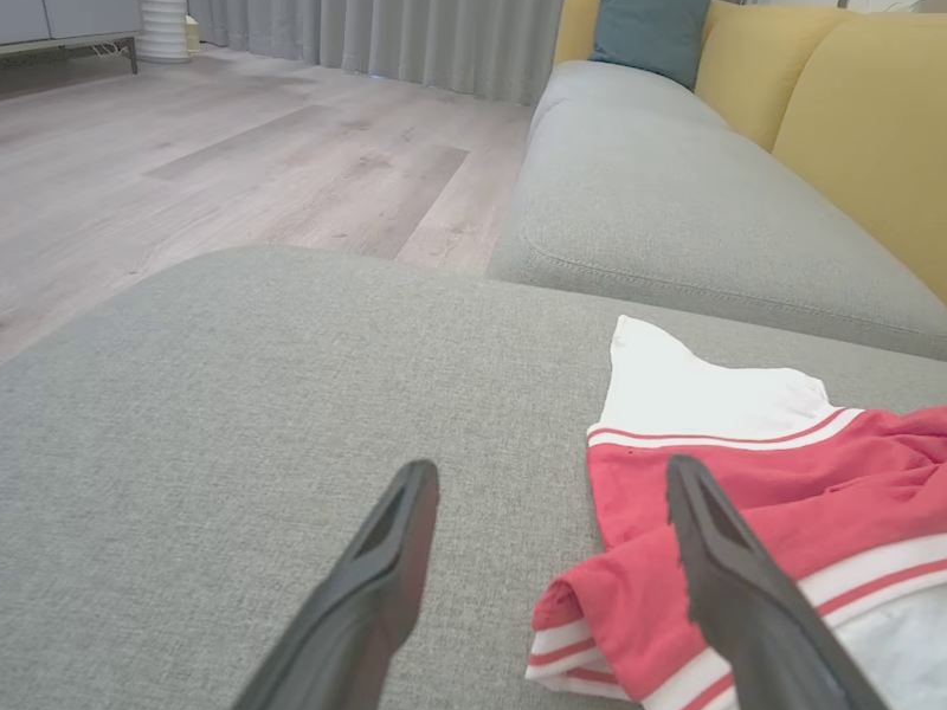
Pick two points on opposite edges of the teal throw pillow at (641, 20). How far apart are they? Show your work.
Real span ≈ 43.2 cm
Endpoints: (597, 12), (701, 32)
Span in the image = √((701 − 597)² + (32 − 12)²) = 106 px
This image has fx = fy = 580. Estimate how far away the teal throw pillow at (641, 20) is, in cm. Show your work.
Distance from the camera = focal length × real span ÷ span in the image = 580 × 43.2 ÷ 106 = 236.4 cm
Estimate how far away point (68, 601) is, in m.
0.18
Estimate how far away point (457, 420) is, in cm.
28.0
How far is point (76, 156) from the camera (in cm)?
147.7
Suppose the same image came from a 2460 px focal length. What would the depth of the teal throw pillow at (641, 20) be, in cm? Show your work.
Distance from the camera = focal length × real span ÷ span in the image = 2460 × 43.2 ÷ 106 = 1002.6 cm
